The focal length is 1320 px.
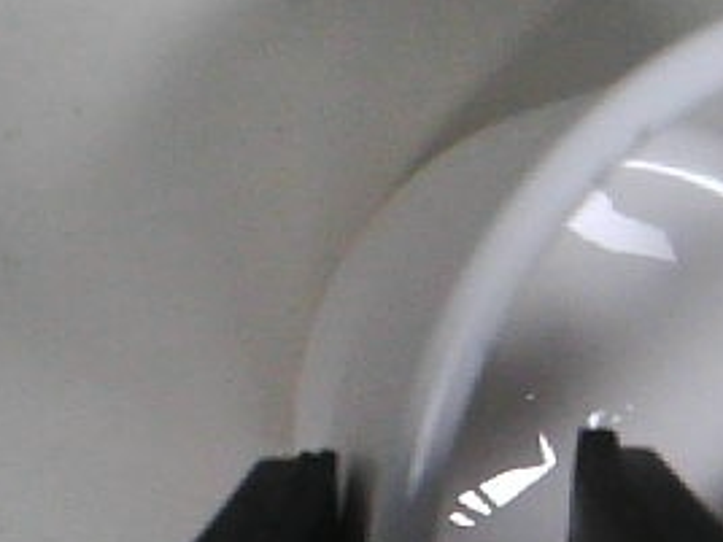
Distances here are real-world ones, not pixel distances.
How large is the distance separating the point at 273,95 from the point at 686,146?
0.186 ft

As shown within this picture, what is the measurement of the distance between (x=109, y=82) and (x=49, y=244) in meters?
0.02

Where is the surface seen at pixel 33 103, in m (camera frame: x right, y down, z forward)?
(-0.041, -0.021, 0.168)

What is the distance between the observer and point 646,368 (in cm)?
18.1

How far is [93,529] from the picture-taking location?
0.566ft

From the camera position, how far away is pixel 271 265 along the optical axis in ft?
0.57

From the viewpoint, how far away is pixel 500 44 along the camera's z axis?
17.8cm

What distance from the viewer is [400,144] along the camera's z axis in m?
0.18

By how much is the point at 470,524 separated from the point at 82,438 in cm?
5.2

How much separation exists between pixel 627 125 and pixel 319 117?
0.08 metres

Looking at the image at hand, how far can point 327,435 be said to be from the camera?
16.4 centimetres

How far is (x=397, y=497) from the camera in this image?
0.10m

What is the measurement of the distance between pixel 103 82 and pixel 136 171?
0.01m

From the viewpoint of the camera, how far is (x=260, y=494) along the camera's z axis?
109 mm

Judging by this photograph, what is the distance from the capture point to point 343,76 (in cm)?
17.4

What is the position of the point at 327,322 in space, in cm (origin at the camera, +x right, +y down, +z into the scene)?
(-0.4, 0.6, 16.9)

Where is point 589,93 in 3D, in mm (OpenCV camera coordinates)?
(31, -25, 180)
